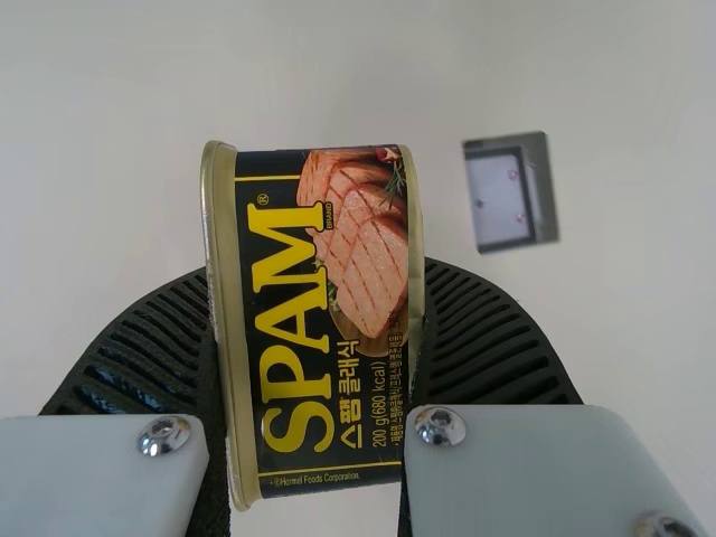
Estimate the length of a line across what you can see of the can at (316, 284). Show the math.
Physical span ≈ 7.6 cm
Opposite edges: (307, 150), (331, 489)
Span in pixels = sqrt((331 - 307)^2 + (489 - 150)^2) = 340 px
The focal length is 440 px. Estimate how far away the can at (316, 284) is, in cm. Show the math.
Distance = focal length * physical span / span in pixels = 440 * 7.6 / 340 = 9.8 cm
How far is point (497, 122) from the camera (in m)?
0.24
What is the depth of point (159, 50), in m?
0.20
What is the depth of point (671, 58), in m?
0.26
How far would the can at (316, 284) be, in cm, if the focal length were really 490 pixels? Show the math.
Distance = focal length * physical span / span in pixels = 490 * 7.6 / 340 = 11.0 cm
